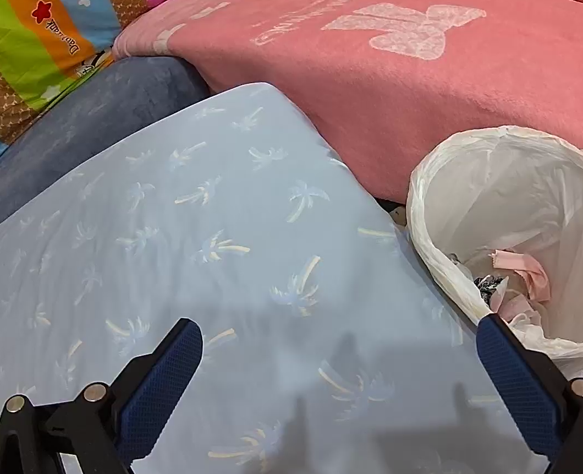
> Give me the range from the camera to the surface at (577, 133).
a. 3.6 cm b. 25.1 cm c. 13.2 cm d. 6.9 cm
b
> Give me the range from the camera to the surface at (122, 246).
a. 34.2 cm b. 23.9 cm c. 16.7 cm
a
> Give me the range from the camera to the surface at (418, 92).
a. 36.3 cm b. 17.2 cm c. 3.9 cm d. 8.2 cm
a
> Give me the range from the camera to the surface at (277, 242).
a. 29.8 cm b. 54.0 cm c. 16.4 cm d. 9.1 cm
a
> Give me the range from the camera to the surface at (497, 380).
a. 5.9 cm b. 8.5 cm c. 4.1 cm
b
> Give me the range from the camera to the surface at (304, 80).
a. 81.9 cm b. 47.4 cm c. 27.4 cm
b
